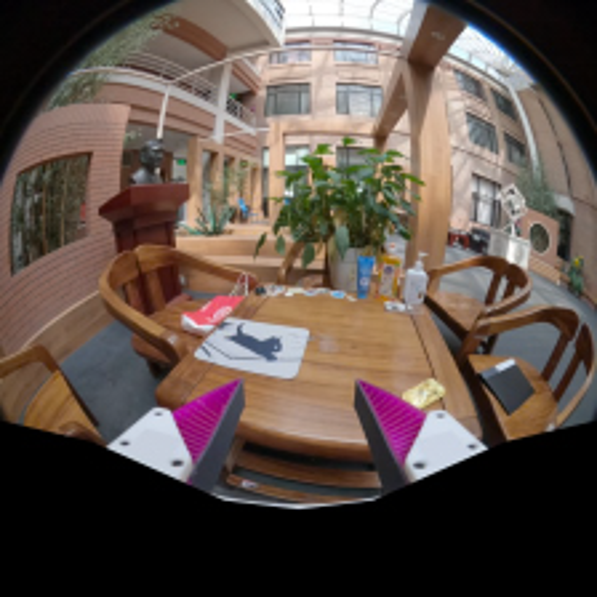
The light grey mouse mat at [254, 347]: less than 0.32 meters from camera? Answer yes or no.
No

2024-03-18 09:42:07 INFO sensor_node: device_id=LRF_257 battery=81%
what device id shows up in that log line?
the device id is LRF_257.

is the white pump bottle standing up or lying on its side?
standing upright

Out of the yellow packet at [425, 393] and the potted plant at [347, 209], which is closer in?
yellow packet

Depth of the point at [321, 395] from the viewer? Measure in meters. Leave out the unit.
0.43

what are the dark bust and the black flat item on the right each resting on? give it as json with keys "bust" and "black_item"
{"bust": "a reddish-brown pedestal", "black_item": "the seat of a wooden chair"}

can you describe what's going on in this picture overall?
it's a bright indoor atrium with a glass roof and brick walls, seen from a gripper with pink-lined fingers. a wooden table with wooden chairs around it is in the middle, holding a few bottles, a bag and a mat. there's a big leafy plant behind the table and a dark bust on a pedestal off to the left.

